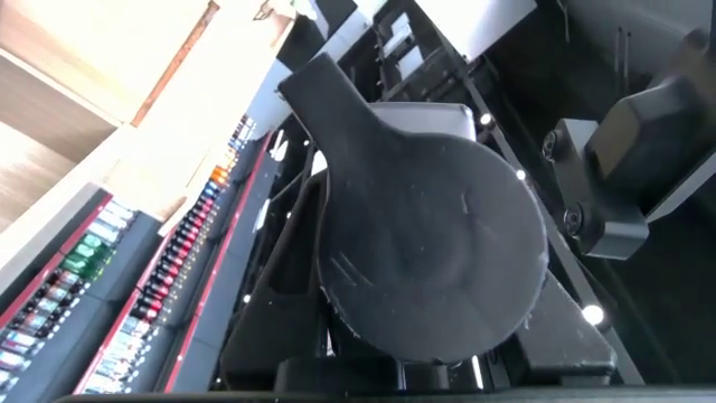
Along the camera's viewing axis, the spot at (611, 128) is 20 centimetres out.
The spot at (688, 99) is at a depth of 18 centimetres.
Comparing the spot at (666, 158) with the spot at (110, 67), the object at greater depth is the spot at (110, 67).
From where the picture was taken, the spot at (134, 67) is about 69 centimetres away.
